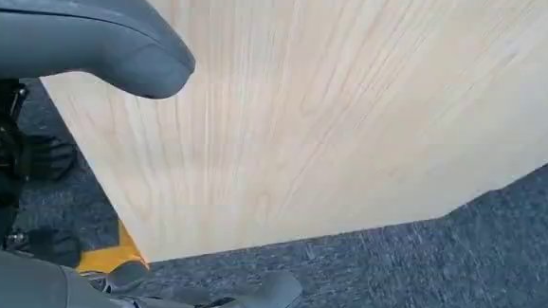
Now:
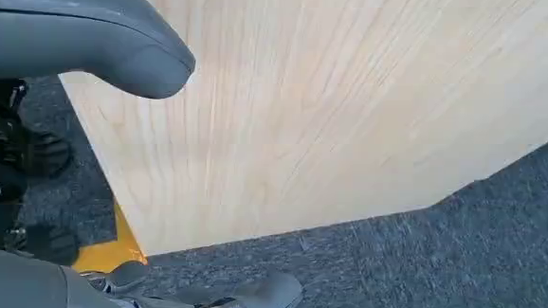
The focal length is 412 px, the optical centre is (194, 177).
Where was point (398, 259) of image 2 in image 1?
[408, 270]
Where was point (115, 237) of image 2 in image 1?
[117, 242]
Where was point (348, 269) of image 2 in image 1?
[355, 280]
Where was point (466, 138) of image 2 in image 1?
[479, 147]
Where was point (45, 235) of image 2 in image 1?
[47, 239]
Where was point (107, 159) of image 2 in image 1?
[100, 166]
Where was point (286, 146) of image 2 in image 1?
[287, 154]
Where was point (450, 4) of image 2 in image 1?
[458, 5]
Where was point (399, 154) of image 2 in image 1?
[407, 162]
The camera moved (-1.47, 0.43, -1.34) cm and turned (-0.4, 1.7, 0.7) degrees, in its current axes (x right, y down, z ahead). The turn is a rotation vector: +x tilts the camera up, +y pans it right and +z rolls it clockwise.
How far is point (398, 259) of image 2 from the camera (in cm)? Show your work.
In image 1: (408, 270)
Lens distortion: small
Corrected for the turn = (408, 270) rotated by (0.4, -1.7, -0.7) degrees = (393, 263)
Shift in x = 393 - 398 = -5 px, too small to triangulate
Depth by eye: about 73.0 cm
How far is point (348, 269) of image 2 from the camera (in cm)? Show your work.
In image 1: (355, 280)
Lens distortion: small
Corrected for the turn = (355, 280) rotated by (0.4, -1.7, -0.7) degrees = (342, 274)
Shift in x = 342 - 348 = -6 px, too small to triangulate
Depth by eye: about 72.7 cm
